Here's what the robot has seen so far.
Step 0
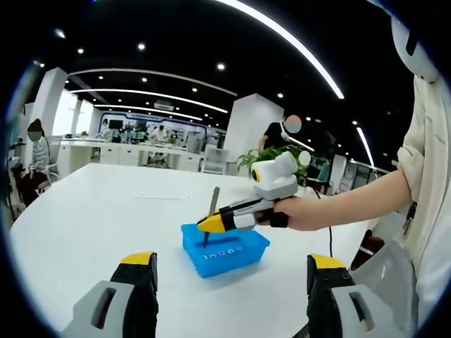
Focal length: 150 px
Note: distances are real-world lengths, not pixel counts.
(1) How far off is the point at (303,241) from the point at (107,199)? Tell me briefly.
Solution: Approximately 27.3 inches.
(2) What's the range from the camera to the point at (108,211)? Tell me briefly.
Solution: About 12.7 inches from the camera.
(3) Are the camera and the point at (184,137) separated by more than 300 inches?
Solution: No.
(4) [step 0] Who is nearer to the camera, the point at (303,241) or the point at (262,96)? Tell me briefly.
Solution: That would be the point at (303,241).
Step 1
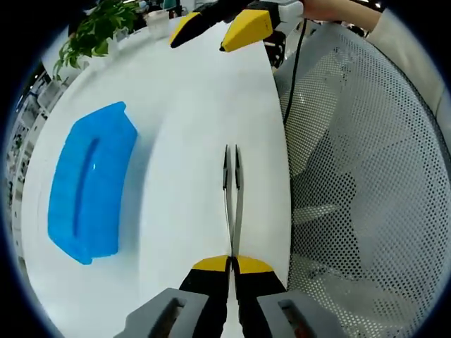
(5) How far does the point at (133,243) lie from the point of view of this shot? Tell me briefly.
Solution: Around 4.8 inches.
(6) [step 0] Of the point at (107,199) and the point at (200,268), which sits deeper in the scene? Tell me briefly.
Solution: The point at (107,199) is further.
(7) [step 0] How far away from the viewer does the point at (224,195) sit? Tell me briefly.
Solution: Somewhere near 29.6 inches.
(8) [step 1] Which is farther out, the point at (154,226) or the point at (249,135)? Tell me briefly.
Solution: The point at (249,135), I'd say.
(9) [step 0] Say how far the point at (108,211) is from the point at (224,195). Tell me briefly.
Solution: Just about 21.2 inches.
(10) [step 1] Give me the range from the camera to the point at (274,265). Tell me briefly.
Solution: Roughly 4.8 inches.
